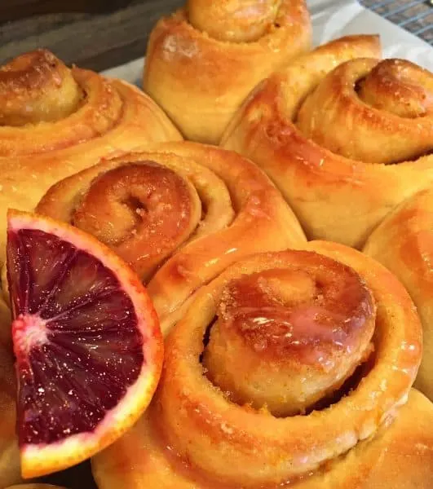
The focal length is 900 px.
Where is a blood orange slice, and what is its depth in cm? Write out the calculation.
Position in the image: (76, 343)
Opposite edges: (61, 223), (86, 458)
Apparent size = √((86 − 61)² + (458 − 223)²) = 236 px
Physical size ≈ 6.2 cm
Depth = focal length × physical size / apparent size = 900 × 6.2 / 236 = 23.6 cm
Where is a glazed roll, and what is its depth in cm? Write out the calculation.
Position in the image: (175, 215)
Opposite edges: (38, 205), (300, 227)
Apparent size = √((300 − 38)² + (227 − 205)²) = 263 px
Physical size ≈ 8.6 cm
Depth = focal length × physical size / apparent size = 900 × 8.6 / 263 = 29.4 cm
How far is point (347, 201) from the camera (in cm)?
32.1
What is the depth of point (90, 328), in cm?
23.9
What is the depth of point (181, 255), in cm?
28.7
